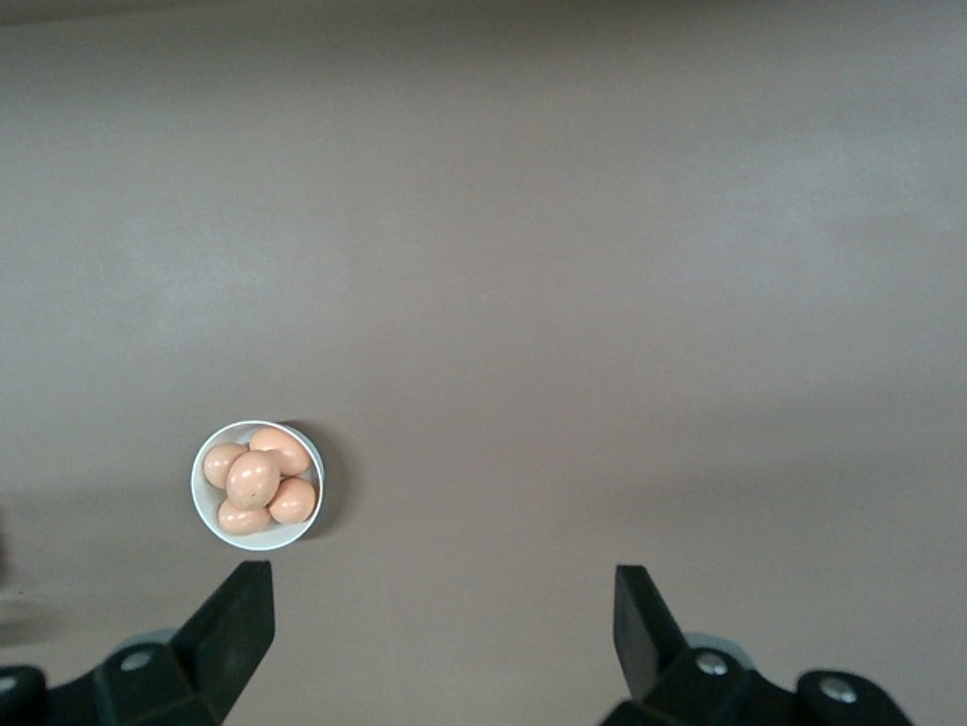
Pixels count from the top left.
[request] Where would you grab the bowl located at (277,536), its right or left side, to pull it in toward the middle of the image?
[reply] Right
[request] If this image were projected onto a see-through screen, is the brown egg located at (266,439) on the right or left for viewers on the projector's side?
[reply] Left
